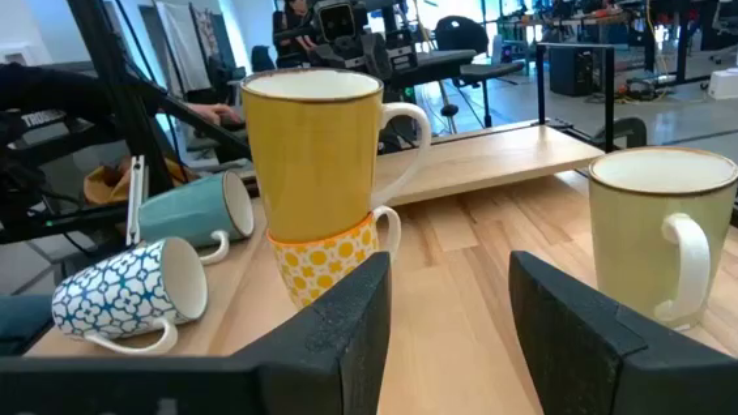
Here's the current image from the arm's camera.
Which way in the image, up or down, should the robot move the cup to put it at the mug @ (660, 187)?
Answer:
up
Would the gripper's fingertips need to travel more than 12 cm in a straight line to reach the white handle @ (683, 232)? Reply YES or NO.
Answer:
YES
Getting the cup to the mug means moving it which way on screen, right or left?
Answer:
right
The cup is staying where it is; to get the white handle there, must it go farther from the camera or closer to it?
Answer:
farther
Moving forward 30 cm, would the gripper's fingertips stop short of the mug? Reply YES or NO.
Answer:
NO
